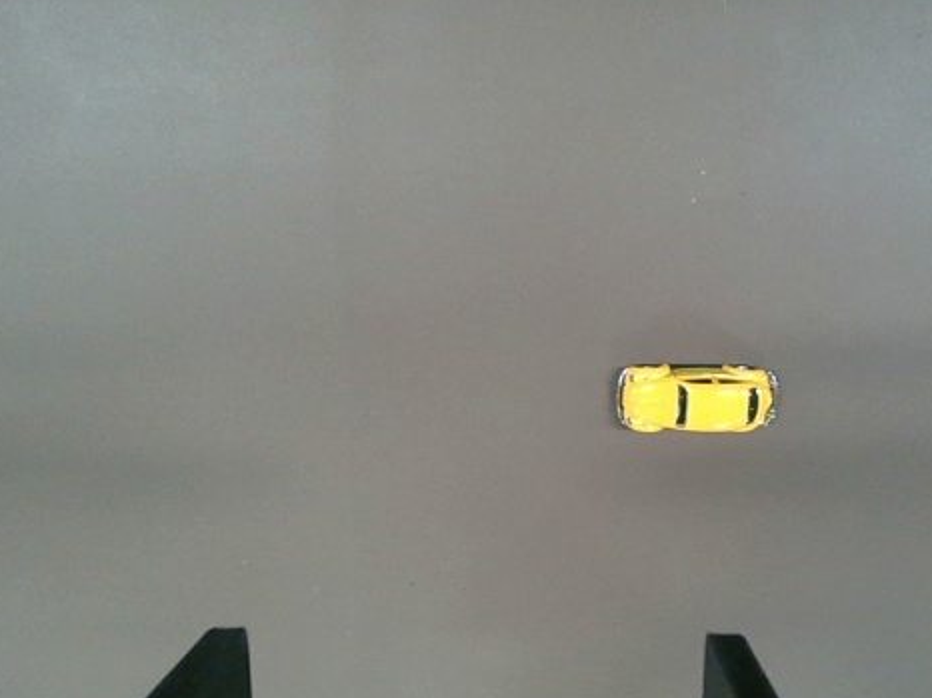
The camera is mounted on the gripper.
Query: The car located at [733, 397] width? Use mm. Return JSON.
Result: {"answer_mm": 47}
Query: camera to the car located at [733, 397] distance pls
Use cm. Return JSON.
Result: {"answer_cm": 52.8}
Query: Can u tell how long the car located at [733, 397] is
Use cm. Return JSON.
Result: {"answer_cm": 11.2}
